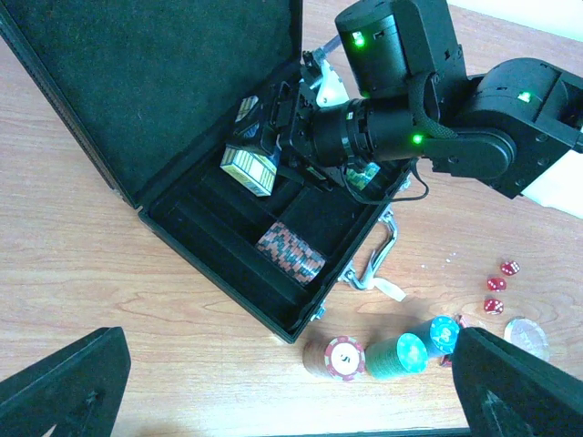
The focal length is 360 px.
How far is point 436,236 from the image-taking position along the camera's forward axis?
0.481 meters

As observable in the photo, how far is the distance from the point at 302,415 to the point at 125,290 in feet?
0.726

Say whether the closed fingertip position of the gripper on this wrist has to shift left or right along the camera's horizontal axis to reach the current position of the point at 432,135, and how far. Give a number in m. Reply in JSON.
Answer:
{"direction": "right", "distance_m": 0.100}

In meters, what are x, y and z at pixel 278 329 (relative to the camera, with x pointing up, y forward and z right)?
(-0.109, 0.356, -0.010)

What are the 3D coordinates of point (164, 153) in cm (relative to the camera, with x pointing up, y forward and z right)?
(6.8, 35.9, -12.5)

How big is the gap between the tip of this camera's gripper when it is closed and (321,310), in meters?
0.302

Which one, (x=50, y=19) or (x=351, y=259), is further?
(x=351, y=259)

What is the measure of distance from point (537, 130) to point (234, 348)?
317 millimetres

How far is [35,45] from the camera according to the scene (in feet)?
0.708

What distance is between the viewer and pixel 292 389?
0.369 m

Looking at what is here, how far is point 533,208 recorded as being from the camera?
1.797 feet

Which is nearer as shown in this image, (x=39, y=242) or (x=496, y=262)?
(x=39, y=242)

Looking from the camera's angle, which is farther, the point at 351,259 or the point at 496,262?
the point at 496,262

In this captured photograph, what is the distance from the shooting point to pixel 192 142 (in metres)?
0.386

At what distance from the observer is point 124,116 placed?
296 millimetres

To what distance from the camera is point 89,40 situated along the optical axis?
240 millimetres

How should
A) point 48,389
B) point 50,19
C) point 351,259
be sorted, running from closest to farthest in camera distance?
point 48,389 < point 50,19 < point 351,259

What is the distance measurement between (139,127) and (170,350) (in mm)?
214

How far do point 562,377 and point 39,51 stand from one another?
29.0cm

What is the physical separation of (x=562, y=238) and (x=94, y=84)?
64.6 centimetres

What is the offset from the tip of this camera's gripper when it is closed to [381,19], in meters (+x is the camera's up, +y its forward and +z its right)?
(0.164, 0.132, 0.059)

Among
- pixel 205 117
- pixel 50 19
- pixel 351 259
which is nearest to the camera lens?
pixel 50 19

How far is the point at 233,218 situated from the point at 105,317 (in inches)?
6.35

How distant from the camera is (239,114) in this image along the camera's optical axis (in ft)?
1.357

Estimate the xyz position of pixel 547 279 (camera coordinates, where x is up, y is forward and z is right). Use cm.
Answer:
(-8.6, 50.8, 37.5)

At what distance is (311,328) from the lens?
0.395 meters

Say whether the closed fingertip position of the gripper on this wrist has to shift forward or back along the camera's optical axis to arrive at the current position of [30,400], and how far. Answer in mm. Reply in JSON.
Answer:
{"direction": "back", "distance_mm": 35}
